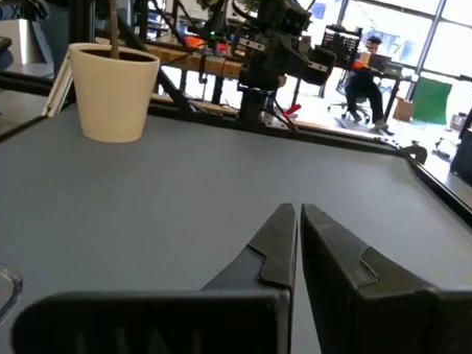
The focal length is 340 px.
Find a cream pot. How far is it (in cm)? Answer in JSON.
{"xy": [116, 91], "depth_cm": 52.2}
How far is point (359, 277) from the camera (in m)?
0.064
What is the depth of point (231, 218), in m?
0.417
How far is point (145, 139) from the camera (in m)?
0.598
